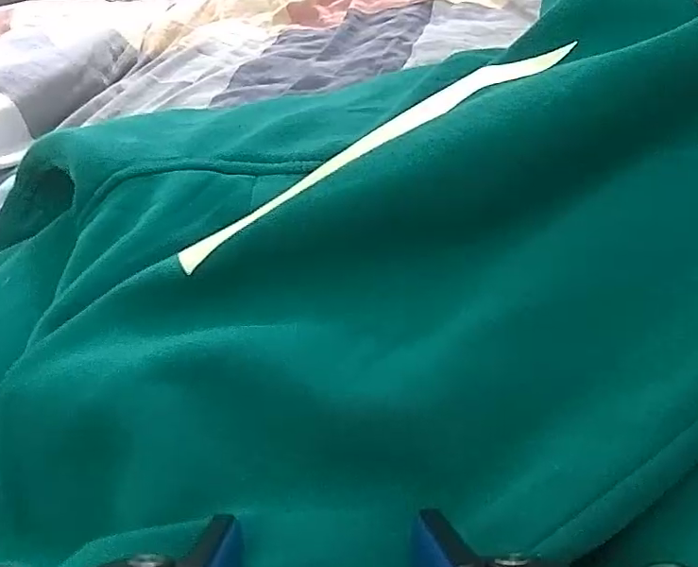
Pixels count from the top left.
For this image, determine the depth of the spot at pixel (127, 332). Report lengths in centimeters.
21.6

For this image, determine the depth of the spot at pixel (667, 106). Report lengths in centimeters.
20.5

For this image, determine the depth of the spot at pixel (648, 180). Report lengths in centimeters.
19.6

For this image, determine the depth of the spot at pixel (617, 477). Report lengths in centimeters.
14.2

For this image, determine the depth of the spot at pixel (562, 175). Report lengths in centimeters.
20.4

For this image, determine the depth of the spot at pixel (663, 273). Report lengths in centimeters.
17.6

